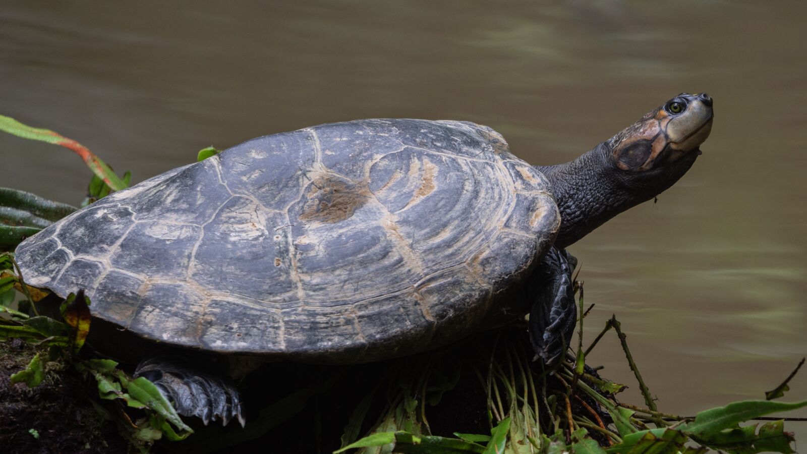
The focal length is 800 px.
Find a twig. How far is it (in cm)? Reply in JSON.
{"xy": [633, 363], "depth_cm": 55.5}
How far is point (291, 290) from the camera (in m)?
0.473
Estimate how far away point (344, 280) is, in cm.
47.9
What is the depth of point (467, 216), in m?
0.514
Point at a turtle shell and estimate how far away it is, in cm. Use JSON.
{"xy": [310, 241], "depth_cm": 48.9}
